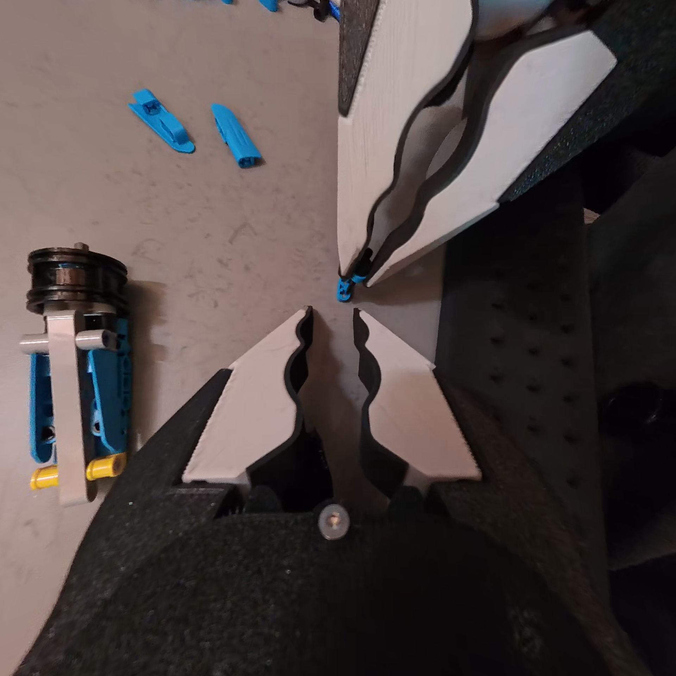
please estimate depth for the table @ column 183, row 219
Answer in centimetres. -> 15.1
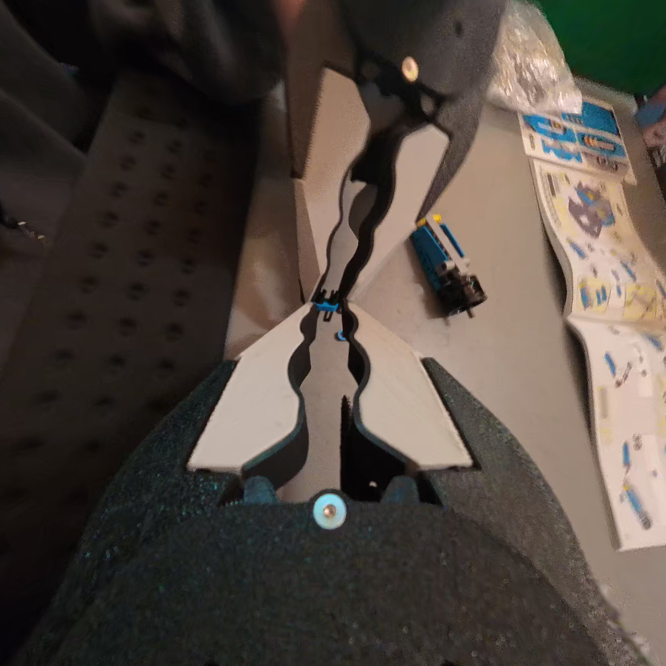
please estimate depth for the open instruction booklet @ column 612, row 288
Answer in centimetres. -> 26.5
